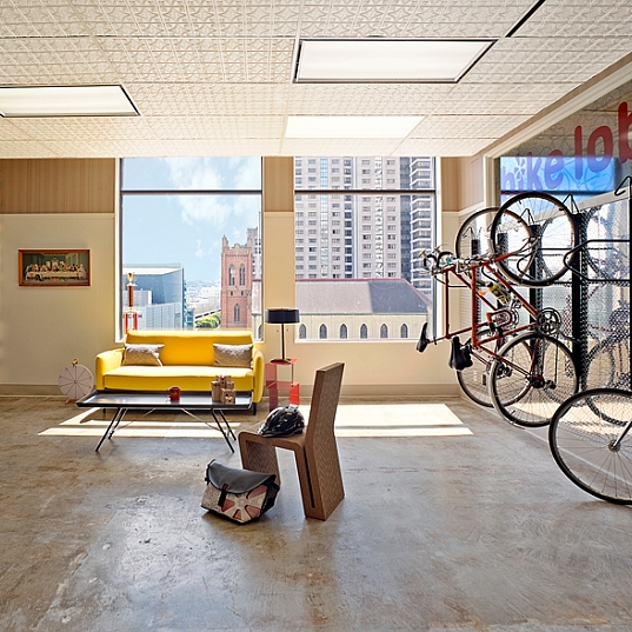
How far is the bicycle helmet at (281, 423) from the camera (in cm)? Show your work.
Edge pixels: (260, 425), (305, 425)
True size ≈ 25.7 cm
Size in pixels = 305 - 260 = 45 px
Focal length ≈ 570 px
Distance = focal length · true size / size in pixels = 570 · 25.7 / 45 = 325.5 cm
